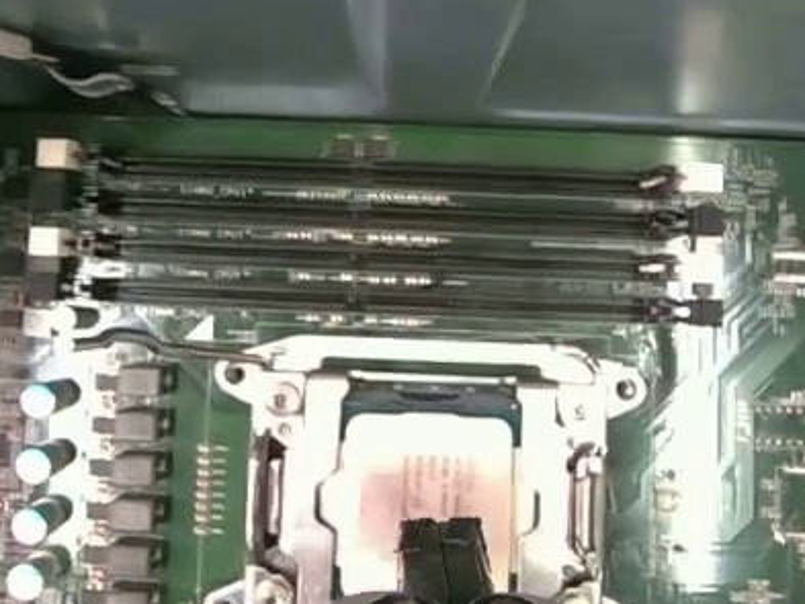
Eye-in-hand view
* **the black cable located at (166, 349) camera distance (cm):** 20
